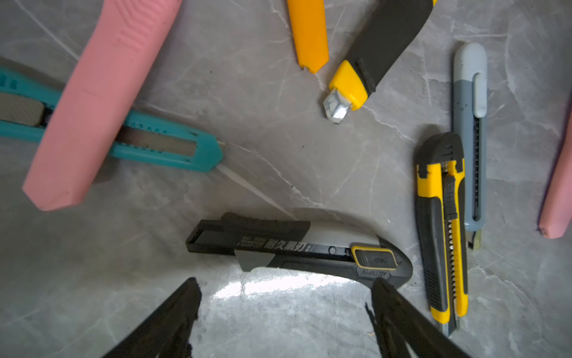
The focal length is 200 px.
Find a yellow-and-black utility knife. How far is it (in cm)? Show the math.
Location: (439, 203)
Edge pixels: (419, 234), (464, 233)
Size in pixels = sqrt((464 - 419)^2 + (234 - 233)^2) = 45 px
Real size ≈ 3.7 cm
Distance from the camera = focal length * real size / size in pixels = 200 * 3.7 / 45 = 16.4 cm
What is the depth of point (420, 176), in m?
0.16
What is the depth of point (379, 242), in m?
0.14
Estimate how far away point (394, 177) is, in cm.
16.6
